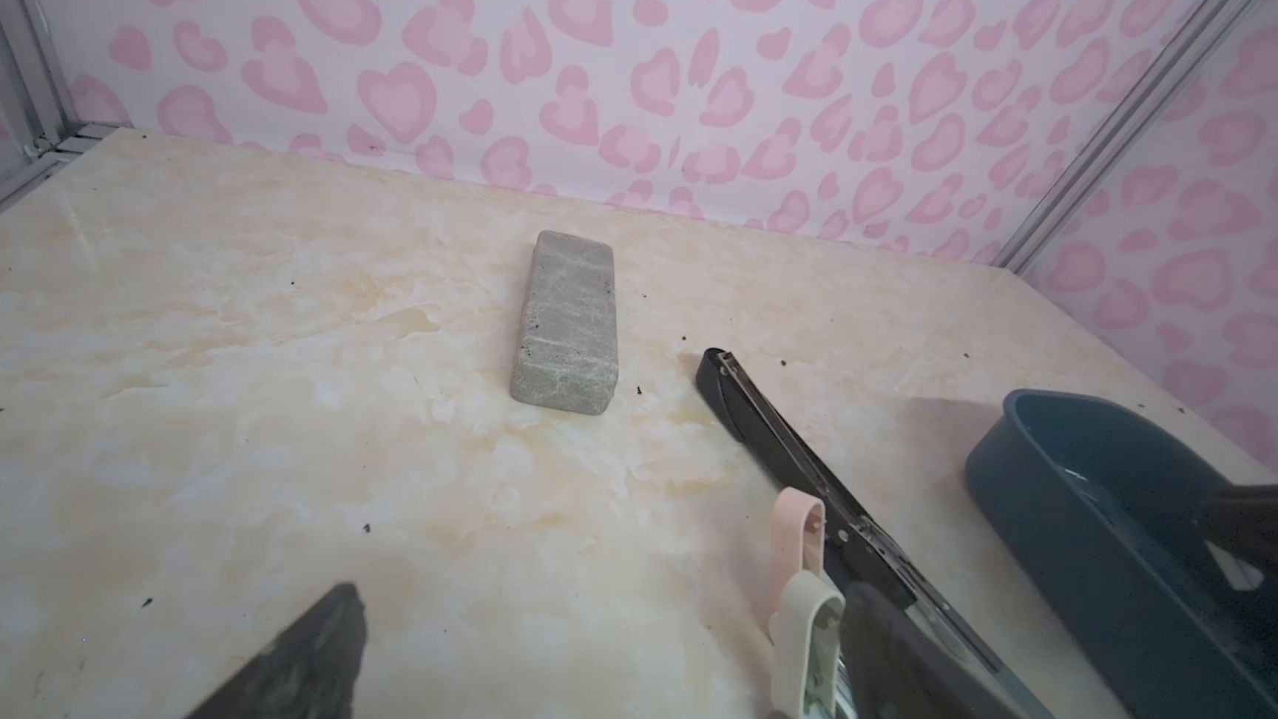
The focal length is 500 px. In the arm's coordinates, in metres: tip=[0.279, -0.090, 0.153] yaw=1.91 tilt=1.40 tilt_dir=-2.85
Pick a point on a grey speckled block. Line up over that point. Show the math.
Grey speckled block: at (568, 324)
Spot straight below the gripper: below the image
Error right in the image ≈ 0.010 m
Error up in the image ≈ 0.228 m
Image right, in the arm's axes = (cos(yaw), sin(yaw)) = (cos(1.91), sin(1.91)) = (-0.333, 0.943)
Image up, in the arm's axes = (-sin(yaw), cos(yaw)) = (-0.943, -0.333)
Move = error right × image right + error up × image up = 0.010 × (-0.333, 0.943) + 0.228 × (-0.943, -0.333) = (-0.218, -0.066) m
New position = tip + move = (0.279, -0.090) + (-0.218, -0.066) = (0.061, -0.156) m
Distance to move = √((-0.218)² + (-0.066)²) = 0.228 m
Lined up already (within 0.02 m)? 0.228 ≥ 0.02, so no
